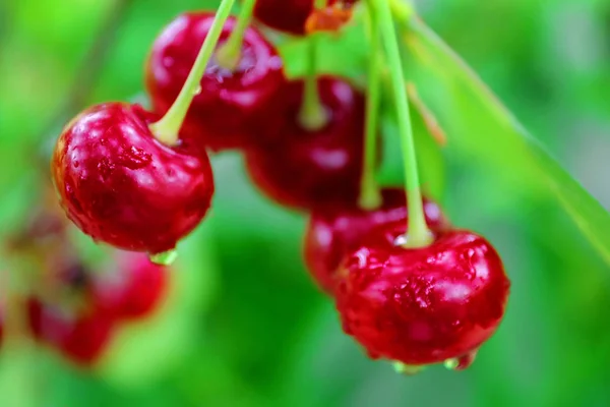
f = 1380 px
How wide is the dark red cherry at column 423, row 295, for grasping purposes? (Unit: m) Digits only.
0.021
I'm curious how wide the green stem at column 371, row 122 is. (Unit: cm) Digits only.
0.2
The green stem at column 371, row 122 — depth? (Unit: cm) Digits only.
19.1
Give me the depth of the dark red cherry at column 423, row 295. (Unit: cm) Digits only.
16.7
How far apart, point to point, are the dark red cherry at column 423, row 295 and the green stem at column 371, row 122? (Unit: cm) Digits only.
3.3
